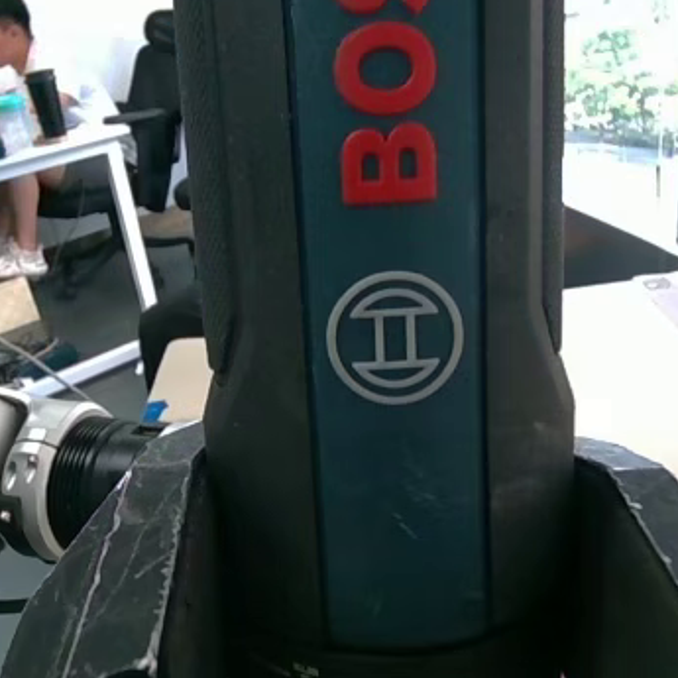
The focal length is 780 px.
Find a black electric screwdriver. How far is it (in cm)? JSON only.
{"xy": [370, 42], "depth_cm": 6.1}
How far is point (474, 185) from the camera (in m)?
0.07
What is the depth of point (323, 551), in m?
0.07
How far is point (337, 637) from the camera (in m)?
0.07
